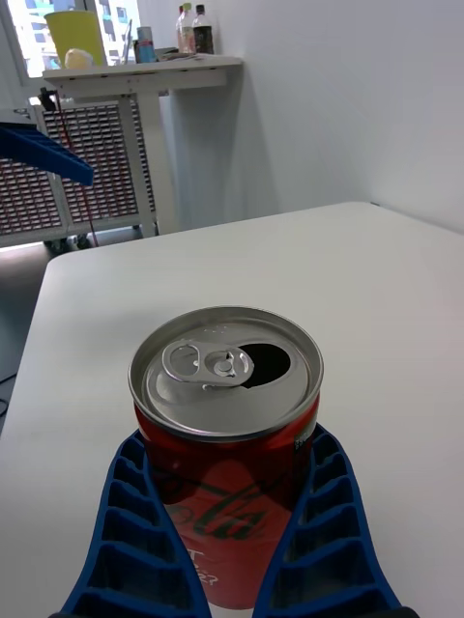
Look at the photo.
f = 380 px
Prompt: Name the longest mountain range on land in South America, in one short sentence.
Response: The longest mountain range in South America is the Andes.

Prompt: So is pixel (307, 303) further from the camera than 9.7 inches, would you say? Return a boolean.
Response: true

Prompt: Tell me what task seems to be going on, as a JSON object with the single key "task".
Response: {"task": "grasping a red soda can"}

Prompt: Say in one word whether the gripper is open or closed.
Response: Closed

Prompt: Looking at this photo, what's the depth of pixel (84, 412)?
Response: I'd estimate 11.6 inches.

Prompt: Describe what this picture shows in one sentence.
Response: A blue two-fingered gripper is around an opened red soda can at a white table, with a shelf holding bottles and other items in the background.

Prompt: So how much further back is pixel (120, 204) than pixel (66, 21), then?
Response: I'd say 75.5 inches.

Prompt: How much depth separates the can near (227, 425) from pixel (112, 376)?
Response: Around 9.3 inches, I think.

